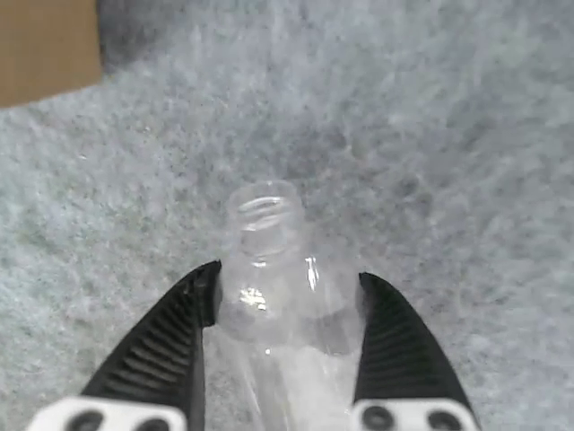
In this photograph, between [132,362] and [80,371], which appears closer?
[132,362]

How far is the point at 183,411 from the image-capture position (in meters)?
0.08

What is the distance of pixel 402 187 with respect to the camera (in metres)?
0.14

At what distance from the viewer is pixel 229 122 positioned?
12.8 cm

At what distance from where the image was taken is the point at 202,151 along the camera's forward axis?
5.21 inches

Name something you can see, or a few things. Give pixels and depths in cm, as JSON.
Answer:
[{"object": "uncapped bottle", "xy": [269, 268], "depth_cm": 13.8}]

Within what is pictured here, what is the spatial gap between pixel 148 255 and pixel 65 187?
0.04m

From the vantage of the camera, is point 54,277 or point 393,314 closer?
point 393,314

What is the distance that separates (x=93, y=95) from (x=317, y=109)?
2.73 inches

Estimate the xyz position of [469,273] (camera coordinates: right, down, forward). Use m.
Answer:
(0.068, 0.022, 0.149)

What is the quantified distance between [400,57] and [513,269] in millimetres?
87

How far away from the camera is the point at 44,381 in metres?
0.18

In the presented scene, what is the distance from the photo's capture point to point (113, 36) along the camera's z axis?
0.12 metres

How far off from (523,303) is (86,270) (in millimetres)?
165

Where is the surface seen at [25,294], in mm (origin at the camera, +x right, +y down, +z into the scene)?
(-100, 31, 158)

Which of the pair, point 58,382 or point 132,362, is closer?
point 132,362

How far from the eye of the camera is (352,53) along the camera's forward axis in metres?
0.12

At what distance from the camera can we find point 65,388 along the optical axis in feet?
0.59
